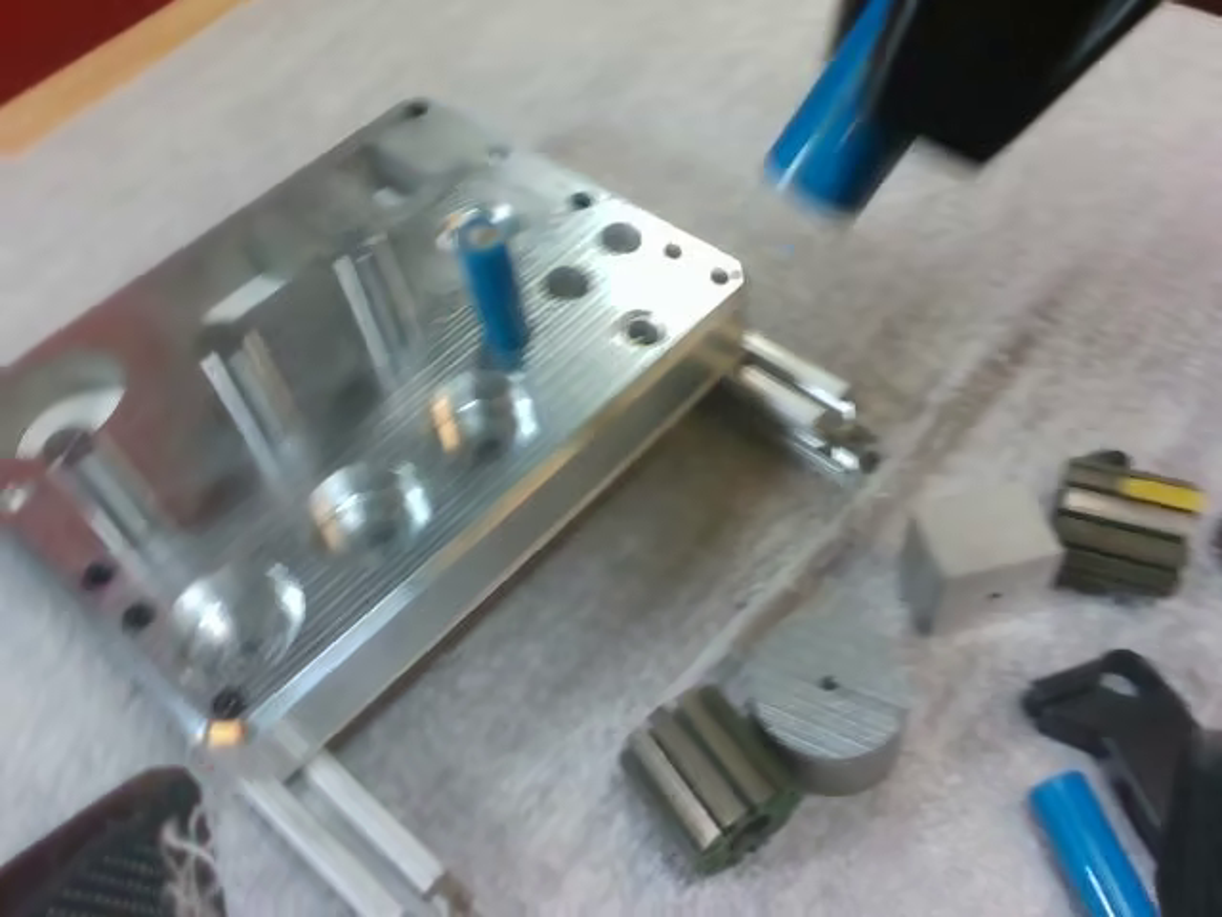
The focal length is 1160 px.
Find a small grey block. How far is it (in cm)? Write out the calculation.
Pixel: (982, 545)
Endpoints: (901, 581), (1044, 516)
Size in pixels = sqrt((1044 - 901)^2 + (581 - 516)^2) = 157 px
Actual size ≈ 5.0 cm
Depth = focal length * actual size / size in pixels = 1160 * 5.0 / 157 = 36.9 cm
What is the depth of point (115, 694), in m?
0.39
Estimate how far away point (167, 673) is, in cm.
33.1
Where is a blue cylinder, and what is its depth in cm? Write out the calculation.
Pixel: (1093, 860)
Endpoints: (1060, 870), (1117, 839)
Size in pixels = sqrt((1117 - 1060)^2 + (870 - 839)^2) = 65 px
Actual size ≈ 1.8 cm
Depth = focal length * actual size / size in pixels = 1160 * 1.8 / 65 = 32.1 cm
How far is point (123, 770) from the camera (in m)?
0.37
